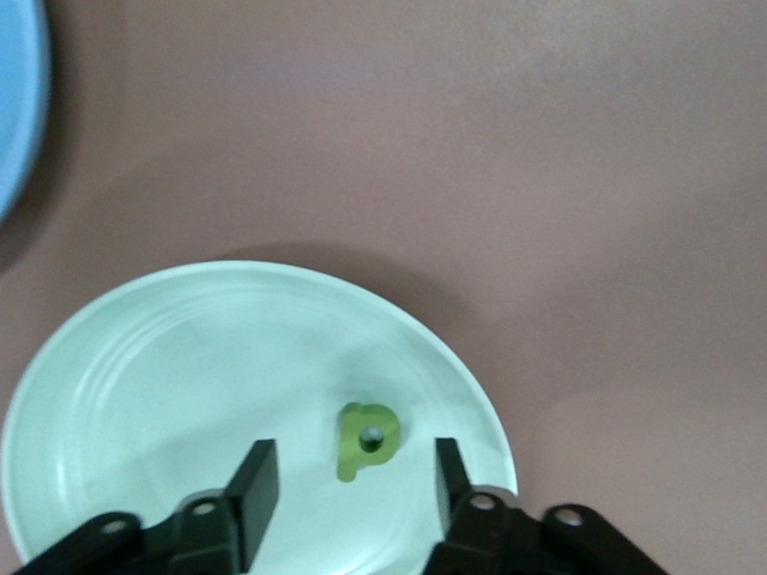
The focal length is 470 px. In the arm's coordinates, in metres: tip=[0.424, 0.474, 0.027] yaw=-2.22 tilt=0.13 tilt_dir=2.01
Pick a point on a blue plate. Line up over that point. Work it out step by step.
Blue plate: pixel (25, 47)
Spot straight below the gripper: (361, 427)
Error right in the picture ~ -0.100 m
Error up in the picture ~ 0.138 m
Picture right, in the arm's axes = (cos(yaw), sin(yaw)) = (cos(-2.22), sin(-2.22)) = (-0.605, -0.797)
Picture up, in the arm's axes = (-sin(yaw), cos(yaw)) = (0.797, -0.605)
Move = error right * picture right + error up * picture up = -0.100 * (-0.605, -0.797) + 0.138 * (0.797, -0.605) = (0.170, -0.004) m
Target = tip + move = (0.424, 0.474) + (0.170, -0.004) = (0.594, 0.470) m
Length of the move = sqrt(0.170**2 + (-0.004)**2) = 0.170 m
Lined up already (within 0.02 m)? 0.170 >= 0.02, so no
